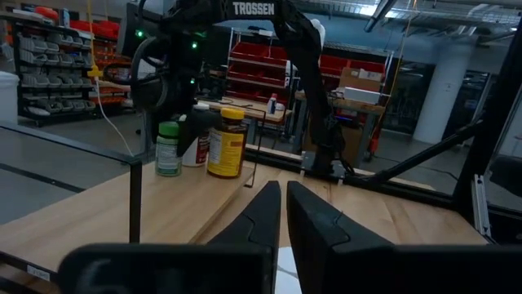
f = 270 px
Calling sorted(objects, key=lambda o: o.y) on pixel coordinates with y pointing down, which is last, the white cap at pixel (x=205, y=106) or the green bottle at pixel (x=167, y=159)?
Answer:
the green bottle
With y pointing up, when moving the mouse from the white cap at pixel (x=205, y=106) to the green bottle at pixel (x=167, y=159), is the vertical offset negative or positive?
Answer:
negative
